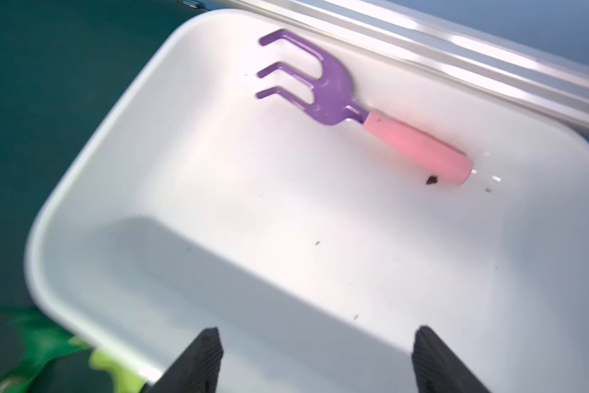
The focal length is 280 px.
In gripper coordinates, the offset from the fingertips to the hand rake @ x=334, y=93 is 2 centimeters to the right, 5 centimeters up and 20 centimeters forward.
In this image, the storage box @ x=278, y=220 sits on the gripper's left.
Compared with the fingertips, the pink handle @ x=419, y=150 sits off to the side by 10 centimeters to the right.
The along-axis distance from the fingertips to the storage box @ x=278, y=220 works out to 16 centimeters.
The fingertips would draw level with the pink handle @ x=419, y=150 after a forward move of 18 centimeters.
